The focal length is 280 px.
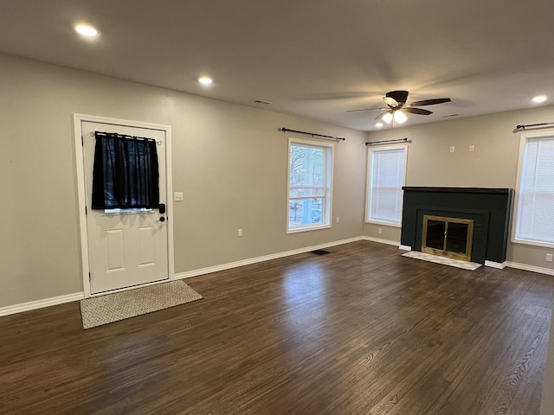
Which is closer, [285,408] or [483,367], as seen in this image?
[285,408]

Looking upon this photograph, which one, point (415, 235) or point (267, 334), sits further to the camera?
point (415, 235)

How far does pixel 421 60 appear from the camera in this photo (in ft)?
8.76

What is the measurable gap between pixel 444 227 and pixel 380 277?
203cm

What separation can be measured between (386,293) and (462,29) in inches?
111

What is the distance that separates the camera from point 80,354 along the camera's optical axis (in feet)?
7.41

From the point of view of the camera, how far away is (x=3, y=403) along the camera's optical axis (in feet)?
5.80

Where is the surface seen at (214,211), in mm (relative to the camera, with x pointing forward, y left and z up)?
(4227, 942, -58)

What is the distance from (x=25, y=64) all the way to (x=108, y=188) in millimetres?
1397

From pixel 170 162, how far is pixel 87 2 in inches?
80.0

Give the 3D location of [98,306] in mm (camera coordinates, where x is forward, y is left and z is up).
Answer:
(3078, 1954, -1084)

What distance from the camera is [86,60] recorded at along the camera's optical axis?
9.29 ft

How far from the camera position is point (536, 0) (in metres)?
1.76

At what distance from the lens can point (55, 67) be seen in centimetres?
295

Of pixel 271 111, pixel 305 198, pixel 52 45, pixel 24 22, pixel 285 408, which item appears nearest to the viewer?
pixel 285 408

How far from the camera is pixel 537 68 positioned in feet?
9.34

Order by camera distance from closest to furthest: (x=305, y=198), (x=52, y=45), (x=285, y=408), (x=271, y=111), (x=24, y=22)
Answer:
(x=285, y=408) < (x=24, y=22) < (x=52, y=45) < (x=271, y=111) < (x=305, y=198)

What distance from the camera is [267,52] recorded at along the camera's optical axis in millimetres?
2570

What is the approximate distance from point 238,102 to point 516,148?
14.8 feet

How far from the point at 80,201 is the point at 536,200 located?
6.47 meters

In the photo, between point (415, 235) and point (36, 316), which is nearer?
point (36, 316)

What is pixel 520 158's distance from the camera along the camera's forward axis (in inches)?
179

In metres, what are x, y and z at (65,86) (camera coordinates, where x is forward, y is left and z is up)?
(3.01, 2.26, 1.30)
